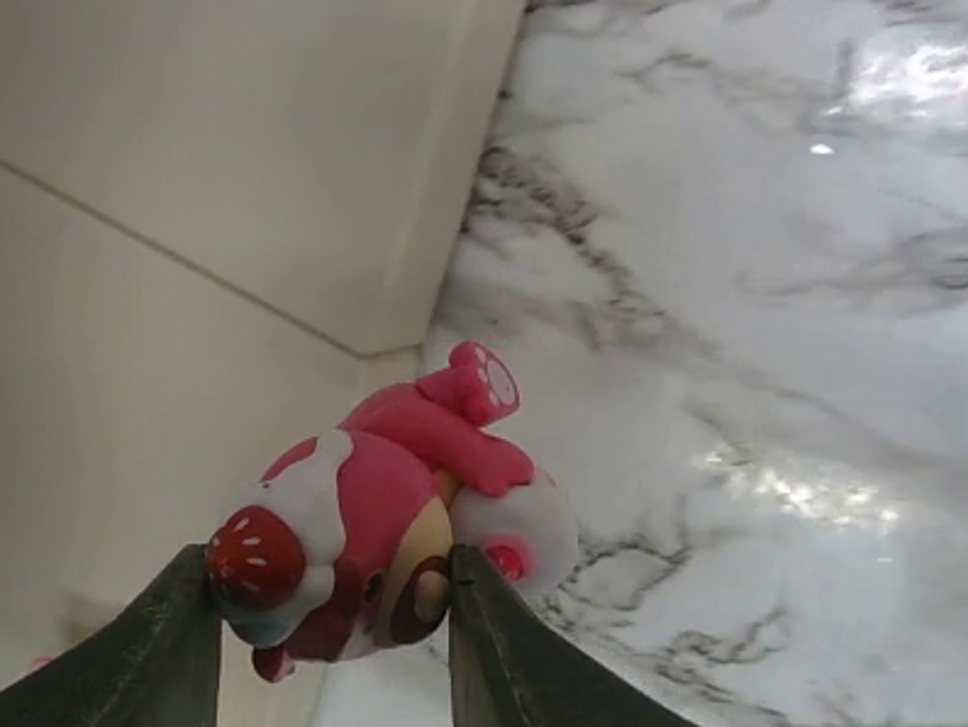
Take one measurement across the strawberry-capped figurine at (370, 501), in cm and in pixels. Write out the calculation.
True size ≈ 3.3 cm
Edge pixels: (339, 427), (427, 634)
Size in pixels = √((427 − 339)² + (634 − 427)²) = 225 px
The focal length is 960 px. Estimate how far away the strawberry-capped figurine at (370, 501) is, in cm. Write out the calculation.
Depth = focal length × true size ÷ size in pixels = 960 × 3.3 ÷ 225 = 14.1 cm
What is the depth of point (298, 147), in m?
0.221
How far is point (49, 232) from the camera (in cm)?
27.9
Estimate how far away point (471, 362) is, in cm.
15.7
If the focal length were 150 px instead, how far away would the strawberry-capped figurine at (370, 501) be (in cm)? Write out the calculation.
Depth = focal length × true size ÷ size in pixels = 150 × 3.3 ÷ 225 = 2.2 cm
